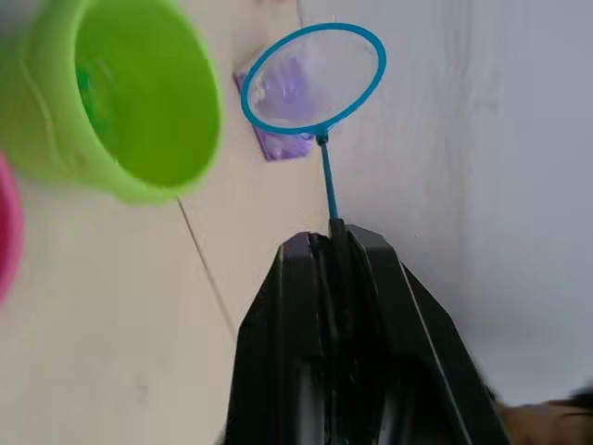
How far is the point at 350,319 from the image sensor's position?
0.068m

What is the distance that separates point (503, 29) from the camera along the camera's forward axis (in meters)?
0.570

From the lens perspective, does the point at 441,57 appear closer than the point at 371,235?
No

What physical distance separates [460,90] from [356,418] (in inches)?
27.48

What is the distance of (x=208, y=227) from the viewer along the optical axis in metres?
0.361

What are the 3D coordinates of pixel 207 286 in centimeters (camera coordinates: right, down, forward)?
(-8.9, 6.7, 36.1)

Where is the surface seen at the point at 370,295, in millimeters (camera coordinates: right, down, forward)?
(13, 14, 65)

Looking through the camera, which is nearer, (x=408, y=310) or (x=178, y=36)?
(x=408, y=310)

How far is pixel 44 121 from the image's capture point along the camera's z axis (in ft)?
0.497

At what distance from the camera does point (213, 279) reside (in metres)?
0.372

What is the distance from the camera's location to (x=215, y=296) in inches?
14.76

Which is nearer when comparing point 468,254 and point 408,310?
point 408,310

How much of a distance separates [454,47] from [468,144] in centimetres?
18.1

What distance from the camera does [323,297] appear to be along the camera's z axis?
70mm

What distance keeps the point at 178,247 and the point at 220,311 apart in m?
0.100

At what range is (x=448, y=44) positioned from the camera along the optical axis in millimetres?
604

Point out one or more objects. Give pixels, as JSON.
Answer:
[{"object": "net", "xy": [313, 78]}]

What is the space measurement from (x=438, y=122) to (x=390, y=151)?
10.7 centimetres
